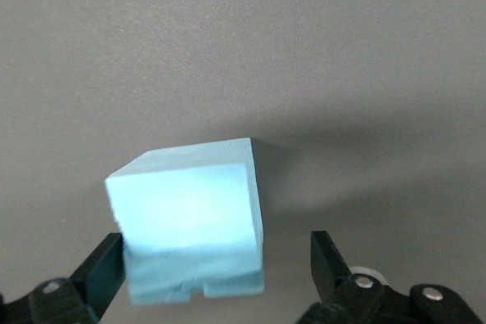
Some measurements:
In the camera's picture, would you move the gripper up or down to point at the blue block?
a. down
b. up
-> b. up
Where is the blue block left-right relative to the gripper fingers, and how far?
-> Left 1.2 cm
